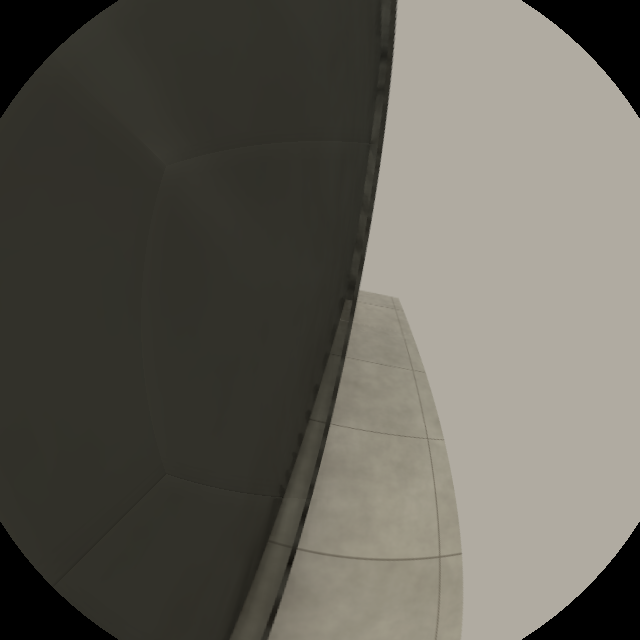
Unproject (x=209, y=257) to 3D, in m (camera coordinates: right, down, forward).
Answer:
(-0.061, -0.034, 0.112)

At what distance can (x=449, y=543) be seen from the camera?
0.440 m

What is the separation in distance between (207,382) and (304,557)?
76.5cm

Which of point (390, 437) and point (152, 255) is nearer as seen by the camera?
point (152, 255)

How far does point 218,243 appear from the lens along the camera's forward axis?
0.117m

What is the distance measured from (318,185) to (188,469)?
36.8cm

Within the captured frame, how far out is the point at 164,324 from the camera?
0.088m

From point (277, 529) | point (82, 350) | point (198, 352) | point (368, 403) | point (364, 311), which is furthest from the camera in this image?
point (364, 311)

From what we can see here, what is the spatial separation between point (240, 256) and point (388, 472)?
980mm

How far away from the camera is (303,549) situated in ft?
1.509

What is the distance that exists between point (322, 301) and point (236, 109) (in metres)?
0.544

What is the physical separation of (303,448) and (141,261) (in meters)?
0.969

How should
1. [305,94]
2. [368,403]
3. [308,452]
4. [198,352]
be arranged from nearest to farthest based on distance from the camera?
[198,352]
[305,94]
[308,452]
[368,403]

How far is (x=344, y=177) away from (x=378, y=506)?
110.1 centimetres

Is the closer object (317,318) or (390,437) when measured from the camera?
(317,318)

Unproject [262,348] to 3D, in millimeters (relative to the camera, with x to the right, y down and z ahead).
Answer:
(-59, 29, 228)

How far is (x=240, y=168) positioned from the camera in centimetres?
11.2

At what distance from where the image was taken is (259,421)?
25.7 centimetres

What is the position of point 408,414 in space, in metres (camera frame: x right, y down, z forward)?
(0.476, 0.509, 1.092)

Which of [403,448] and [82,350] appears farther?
[403,448]

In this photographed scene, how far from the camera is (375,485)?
0.713 m

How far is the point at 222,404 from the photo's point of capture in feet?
0.515

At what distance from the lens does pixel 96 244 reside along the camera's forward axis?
45 millimetres
